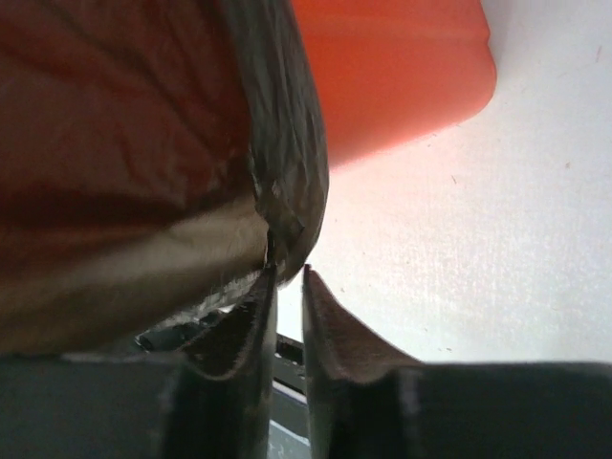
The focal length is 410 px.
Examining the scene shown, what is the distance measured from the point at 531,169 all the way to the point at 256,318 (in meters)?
0.26

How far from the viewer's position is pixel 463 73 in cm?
25.2

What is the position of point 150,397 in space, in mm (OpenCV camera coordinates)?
(-12, 13, 31)

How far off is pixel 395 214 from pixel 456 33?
0.534 feet

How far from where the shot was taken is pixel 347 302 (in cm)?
43.9

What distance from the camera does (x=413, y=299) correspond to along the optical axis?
0.38 meters

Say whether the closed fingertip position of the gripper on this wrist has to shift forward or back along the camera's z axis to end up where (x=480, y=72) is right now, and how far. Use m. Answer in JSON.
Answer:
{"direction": "forward", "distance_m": 0.119}

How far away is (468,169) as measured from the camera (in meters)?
0.32

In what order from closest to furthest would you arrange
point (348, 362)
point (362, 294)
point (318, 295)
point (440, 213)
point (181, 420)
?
point (181, 420), point (348, 362), point (318, 295), point (440, 213), point (362, 294)

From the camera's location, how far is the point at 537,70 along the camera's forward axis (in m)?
0.27

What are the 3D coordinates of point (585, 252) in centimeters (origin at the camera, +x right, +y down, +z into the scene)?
(18.8, 1.6, 28.1)

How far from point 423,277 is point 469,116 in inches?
5.74

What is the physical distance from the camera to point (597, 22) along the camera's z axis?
24.4 centimetres

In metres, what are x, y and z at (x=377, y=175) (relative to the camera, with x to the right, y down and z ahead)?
(0.063, -0.048, 0.370)

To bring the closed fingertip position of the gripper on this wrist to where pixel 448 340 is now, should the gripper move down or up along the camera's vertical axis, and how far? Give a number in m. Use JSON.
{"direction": "down", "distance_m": 0.083}

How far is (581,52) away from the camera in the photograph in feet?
0.83

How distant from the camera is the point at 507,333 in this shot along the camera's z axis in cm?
33.4

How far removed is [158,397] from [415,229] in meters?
0.35

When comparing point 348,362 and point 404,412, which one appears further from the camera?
point 348,362

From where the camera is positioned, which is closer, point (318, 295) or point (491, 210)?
point (318, 295)

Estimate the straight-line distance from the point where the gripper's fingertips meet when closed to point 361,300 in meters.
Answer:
0.29

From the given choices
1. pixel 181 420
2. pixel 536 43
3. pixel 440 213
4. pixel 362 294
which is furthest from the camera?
pixel 362 294

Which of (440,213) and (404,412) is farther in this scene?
(440,213)

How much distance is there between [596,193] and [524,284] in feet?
0.27

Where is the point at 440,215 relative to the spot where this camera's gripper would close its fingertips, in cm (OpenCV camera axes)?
(11.6, -2.8, 19.3)

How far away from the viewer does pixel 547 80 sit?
267 mm
